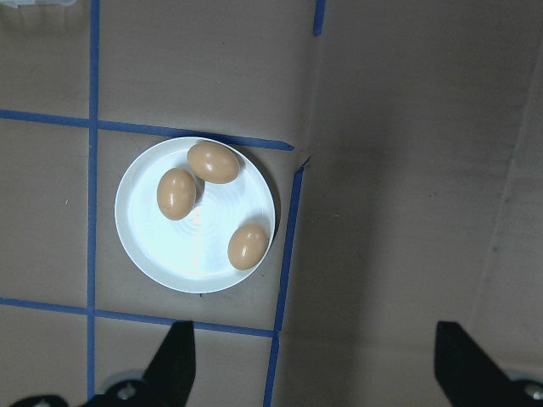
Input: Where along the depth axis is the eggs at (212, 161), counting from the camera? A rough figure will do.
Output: roughly 16 inches
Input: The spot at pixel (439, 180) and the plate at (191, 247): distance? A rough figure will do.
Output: roughly 12 inches
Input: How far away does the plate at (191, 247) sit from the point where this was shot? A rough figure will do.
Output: roughly 19 inches
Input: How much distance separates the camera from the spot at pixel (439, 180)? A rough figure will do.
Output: roughly 17 inches
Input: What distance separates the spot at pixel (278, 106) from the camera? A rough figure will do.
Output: roughly 17 inches
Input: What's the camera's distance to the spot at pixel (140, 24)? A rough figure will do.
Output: roughly 17 inches
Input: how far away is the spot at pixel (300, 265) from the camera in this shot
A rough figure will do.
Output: roughly 19 inches
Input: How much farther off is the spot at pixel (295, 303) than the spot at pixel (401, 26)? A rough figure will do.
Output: roughly 3 inches
